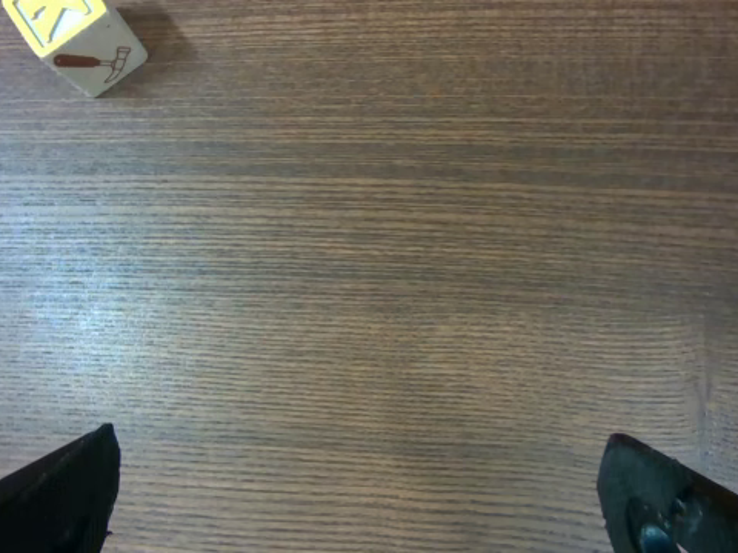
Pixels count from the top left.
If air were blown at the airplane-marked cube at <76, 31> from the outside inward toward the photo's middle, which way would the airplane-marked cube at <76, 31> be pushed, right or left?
right

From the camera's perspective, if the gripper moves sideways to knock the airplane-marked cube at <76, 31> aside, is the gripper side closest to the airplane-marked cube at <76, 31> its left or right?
left

